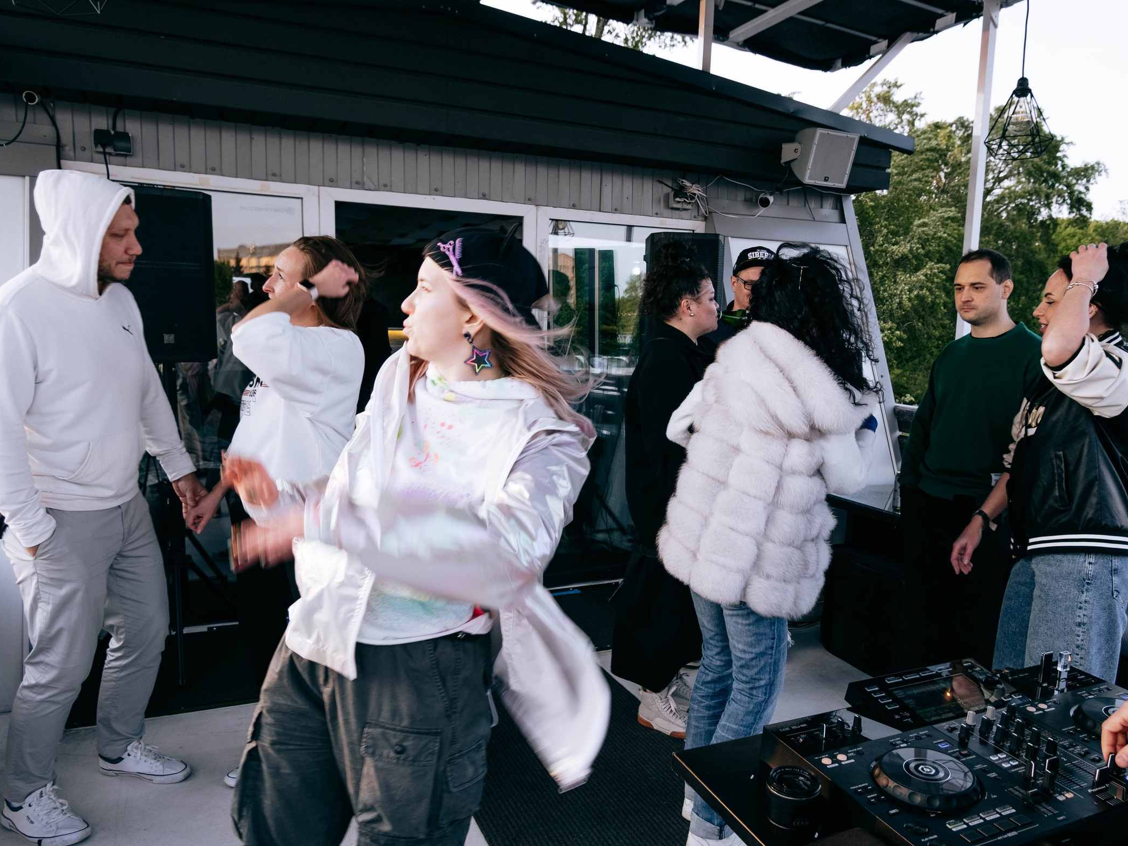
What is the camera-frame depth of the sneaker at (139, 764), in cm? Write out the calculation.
Edge pixels: (101, 757), (191, 771)
Physical span parallel to the image plane ≈ 28.9 cm
Span in pixels = √((191 - 101)² + (771 - 757)²) = 91 px
Focal length ≈ 880 px
Depth = focal length · physical span / span in pixels = 880 · 28.9 / 91 = 279.5 cm
